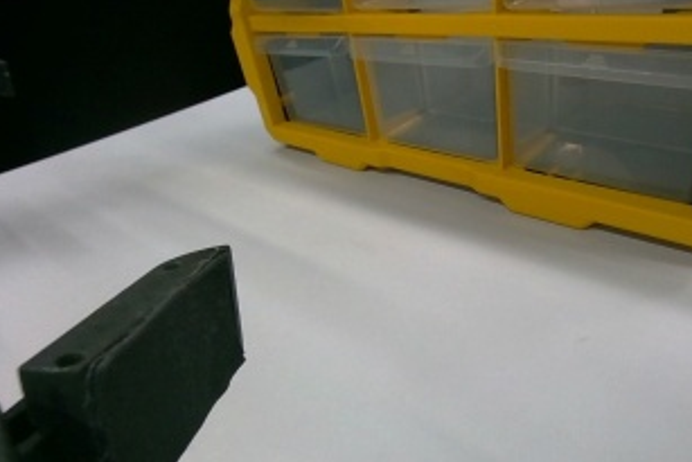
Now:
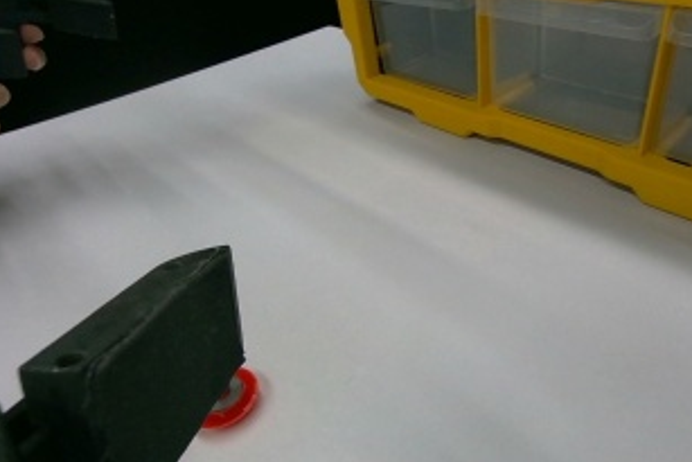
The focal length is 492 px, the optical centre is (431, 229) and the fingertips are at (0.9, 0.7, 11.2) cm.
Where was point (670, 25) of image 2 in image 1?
[498, 54]
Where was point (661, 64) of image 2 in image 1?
[501, 86]
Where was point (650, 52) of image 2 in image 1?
[491, 78]
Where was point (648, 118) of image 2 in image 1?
[500, 135]
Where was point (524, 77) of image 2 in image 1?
[411, 113]
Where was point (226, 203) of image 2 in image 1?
[135, 249]
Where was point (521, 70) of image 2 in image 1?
[408, 107]
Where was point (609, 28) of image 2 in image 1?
[455, 60]
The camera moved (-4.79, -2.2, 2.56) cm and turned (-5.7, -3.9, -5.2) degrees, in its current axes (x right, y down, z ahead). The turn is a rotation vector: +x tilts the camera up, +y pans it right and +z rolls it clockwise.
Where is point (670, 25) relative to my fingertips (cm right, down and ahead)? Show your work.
Same point in image 1: (498, 54)
Lens distortion: small
Without the rotation = (498, 54) rotated by (5.7, 3.9, 5.2) degrees = (555, 3)
Disparity in x = 555 - 670 = -115 px
Pixels from centre = 555 - 431 = 124 px
Depth = (focal length * move right - pixels from centre * move ahead) / disparity = (492 * (-4.79) - 124 * 2.56) / (-115) = (-2356.68 - 317.44) / (-115) = -2674.12 / (-115) = 23.3 cm
Right of the camera = (x - centre x) * depth / focal length = (670 - 431) * 23.3 / 492 = 11.3 cm
Down from the camera = (y - centre y) * depth / focal length = (25 - 229) * 23.3 / 492 = -9.7 cm
From the fingertips = (right, down, depth) - fingertips = (11.3, -9.7, 23.3) - (0.9, 0.7, 11.2) = (10.4, -10.4, 12.1) cm
Between the fingers? no
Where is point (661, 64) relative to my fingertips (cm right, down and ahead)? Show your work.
Same point in image 1: (501, 86)
Lens distortion: small
Without the rotation = (501, 86) rotated by (5.7, 3.9, 5.2) degrees = (554, 38)
Disparity in x = 554 - 661 = -107 px
Pixels from centre = 554 - 431 = 123 px
Depth = (focal length * move right - pixels from centre * move ahead) / disparity = (492 * (-4.79) - 123 * 2.56) / (-107) = (-2356.68 - 314.88) / (-107) = -2671.56 / (-107) = 25.0 cm
Right of the camera ≈ 11.8 cm
Down from the camera ≈ -8.5 cm
From the fingertips = (right, down, depth) - fingertips = (11.8, -8.5, 25.0) - (0.9, 0.7, 11.2) = (10.9, -9.2, 13.8) cm
Between the fingers? no
